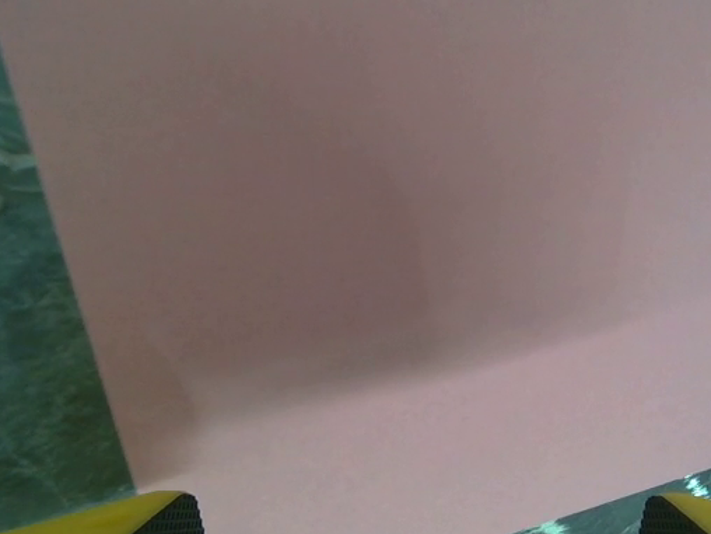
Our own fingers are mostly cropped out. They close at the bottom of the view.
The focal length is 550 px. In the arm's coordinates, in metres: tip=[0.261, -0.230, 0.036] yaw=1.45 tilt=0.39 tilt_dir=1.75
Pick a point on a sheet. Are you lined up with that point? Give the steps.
Sheet: at (434, 227)
Where the gripper would land: (376, 440)
Error right in the image ≈ 0.013 m
Error up in the image ≈ 0.044 m
Image right, in the arm's axes = (cos(yaw), sin(yaw)) = (cos(1.45), sin(1.45)) = (0.121, 0.993)
Image up, in the arm's axes = (-sin(yaw), cos(yaw)) = (-0.993, 0.121)
Move = error right × image right + error up × image up = 0.013 × (0.121, 0.993) + 0.044 × (-0.993, 0.121) = (-0.042, 0.018) m
New position = tip + move = (0.261, -0.230) + (-0.042, 0.018) = (0.219, -0.212) m
Length of the move = √((-0.042)² + 0.018²) = 0.046 m
Lined up (within 0.02 m)? 0.046 ≥ 0.02, so no
